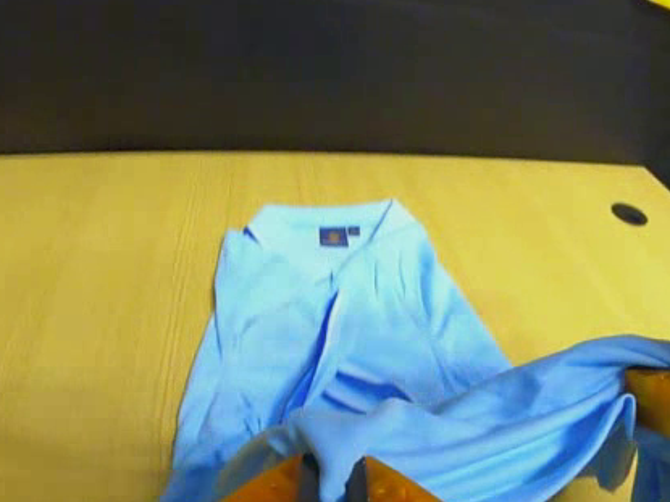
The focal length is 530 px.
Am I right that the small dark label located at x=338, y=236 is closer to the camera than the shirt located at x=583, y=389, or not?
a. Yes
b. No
b
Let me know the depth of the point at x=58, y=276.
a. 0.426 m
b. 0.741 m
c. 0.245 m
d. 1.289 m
a
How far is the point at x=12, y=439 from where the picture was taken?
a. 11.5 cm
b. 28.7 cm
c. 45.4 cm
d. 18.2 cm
b
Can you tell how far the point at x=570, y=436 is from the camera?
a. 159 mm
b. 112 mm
a
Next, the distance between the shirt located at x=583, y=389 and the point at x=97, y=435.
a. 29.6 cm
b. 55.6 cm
a
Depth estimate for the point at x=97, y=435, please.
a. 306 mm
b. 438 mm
a
